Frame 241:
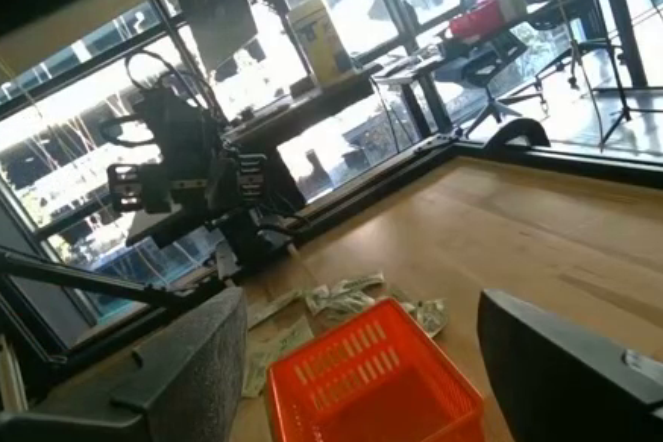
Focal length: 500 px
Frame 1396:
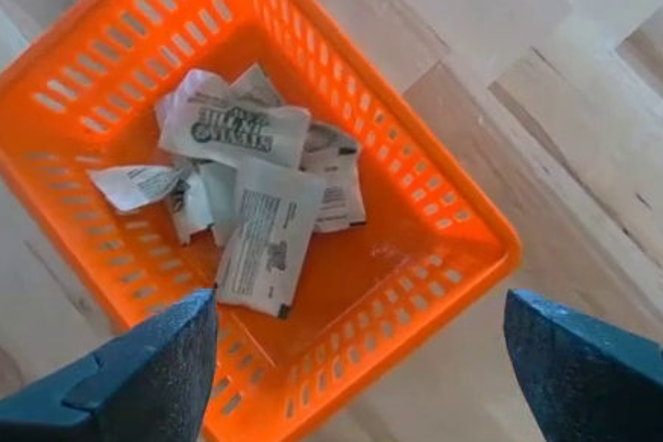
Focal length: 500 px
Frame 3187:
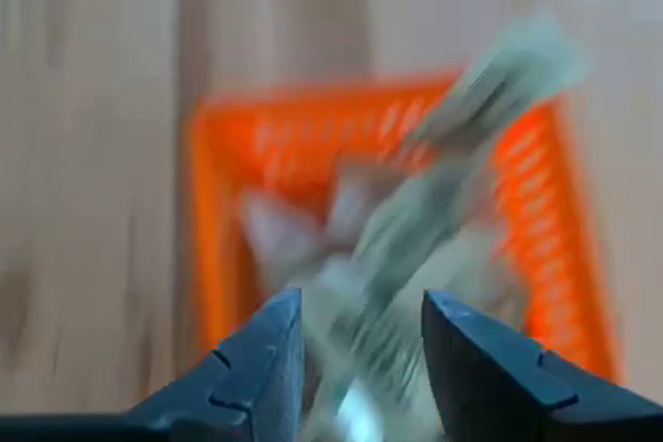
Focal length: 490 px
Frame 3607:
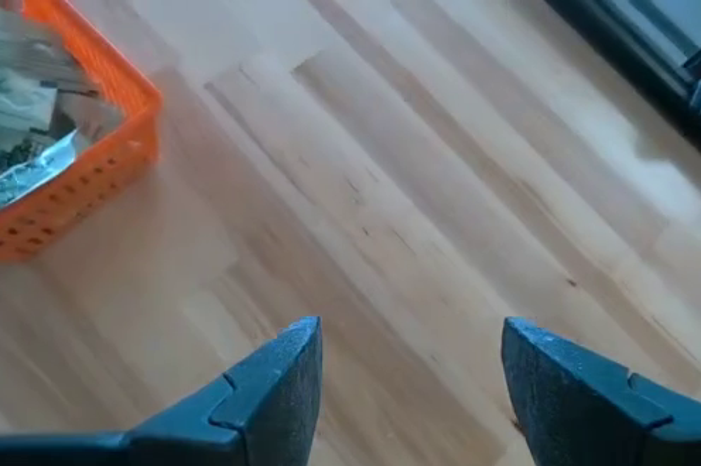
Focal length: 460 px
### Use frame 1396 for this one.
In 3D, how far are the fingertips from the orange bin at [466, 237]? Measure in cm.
The gap from the gripper tips to the orange bin at [466, 237] is around 7.3 cm.

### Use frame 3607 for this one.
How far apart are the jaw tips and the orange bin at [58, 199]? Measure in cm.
The separation between the fingertips and the orange bin at [58, 199] measures 18.3 cm.

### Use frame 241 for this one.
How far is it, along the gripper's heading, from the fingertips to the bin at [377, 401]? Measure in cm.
Counting only the direction the gripper points, the bin at [377, 401] is ahead of the jaw tips by 20.1 cm.

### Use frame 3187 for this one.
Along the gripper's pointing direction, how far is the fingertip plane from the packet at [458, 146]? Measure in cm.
The axial distance from the jaws to the packet at [458, 146] is 5.9 cm.

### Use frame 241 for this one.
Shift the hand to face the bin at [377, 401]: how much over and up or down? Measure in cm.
Depth aside, aligning with the bin at [377, 401] needs a move of 3.0 cm to the right and 19.7 cm down.

